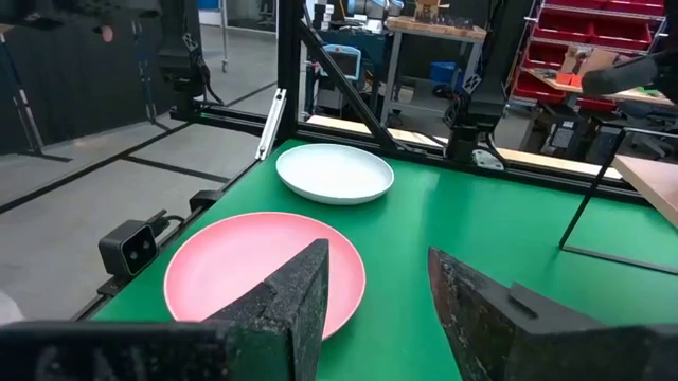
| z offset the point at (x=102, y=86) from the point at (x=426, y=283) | 1.96 m |
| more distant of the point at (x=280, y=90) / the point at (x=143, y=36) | the point at (x=143, y=36) |
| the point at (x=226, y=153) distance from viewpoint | 2.34 m |
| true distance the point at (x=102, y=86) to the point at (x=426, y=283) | 2.74 m |
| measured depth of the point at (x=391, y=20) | 2.24 m |
